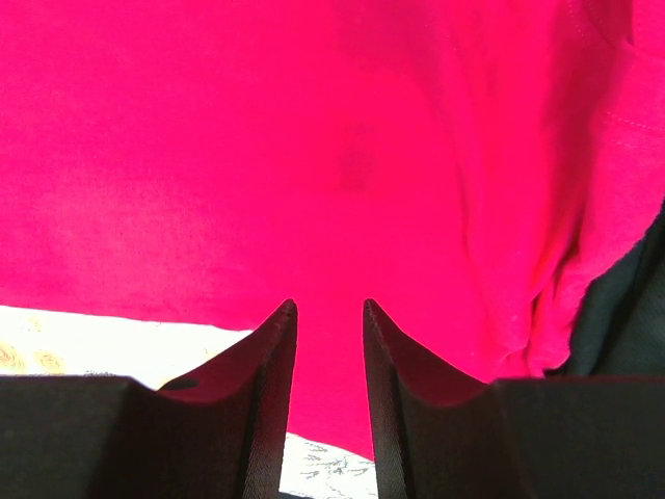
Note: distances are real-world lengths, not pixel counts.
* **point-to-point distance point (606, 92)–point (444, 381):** 12 centimetres.
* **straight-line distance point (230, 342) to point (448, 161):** 18 centimetres.
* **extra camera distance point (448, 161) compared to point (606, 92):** 5 centimetres.
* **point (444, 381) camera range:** 8 centimetres.
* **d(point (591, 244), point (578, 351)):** 7 centimetres.
